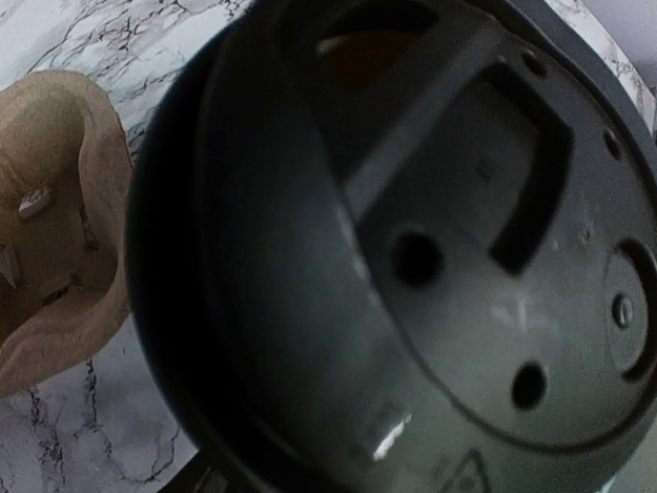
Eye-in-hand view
Along the camera's viewing axis, the spot at pixel (88, 412) is 11.3 centimeters out.
The distance of the spot at pixel (45, 142) from the spot at pixel (88, 412) is about 11.0 centimeters.
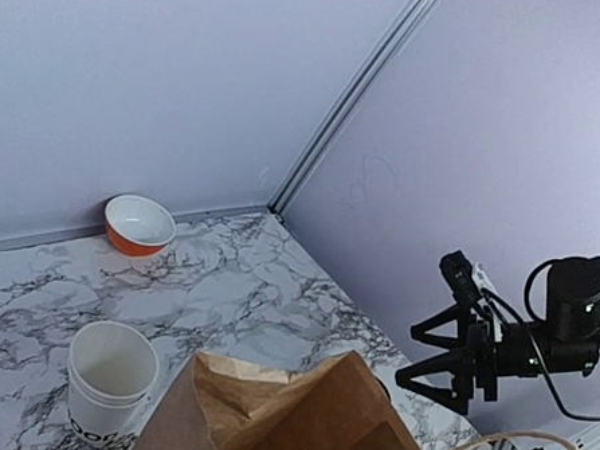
Along the camera's viewing axis, the spot at pixel (553, 263) is 37.2 centimeters out.
The distance of the spot at pixel (71, 437) from the spot at pixel (227, 384) is about 30.6 centimeters.
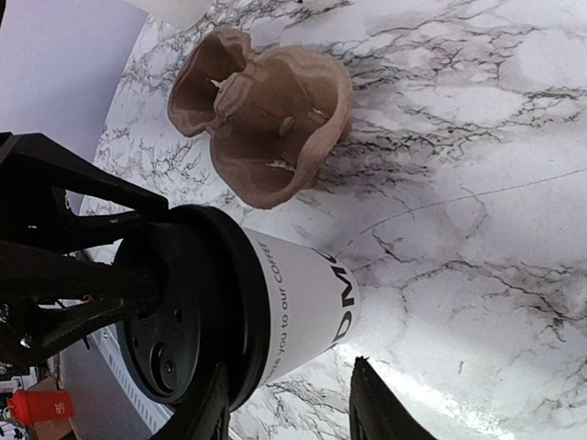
Along the camera's viewing axis, the spot at pixel (432, 169) is 17.0 centimeters out.
The distance of the spot at pixel (432, 169) from the spot at pixel (484, 119) is about 4.4 centimeters.
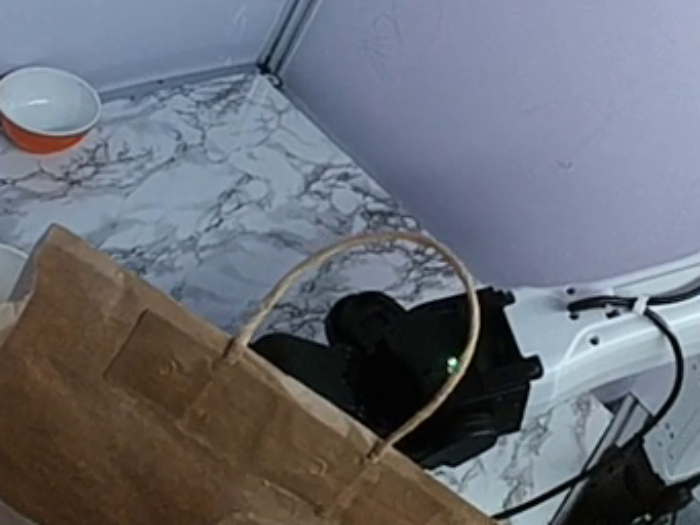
Along the camera's viewing axis, the spot at pixel (606, 523) is 68.6 centimeters out.
The distance of the spot at pixel (594, 302) from the spot at pixel (46, 136) is about 54.5 centimeters.
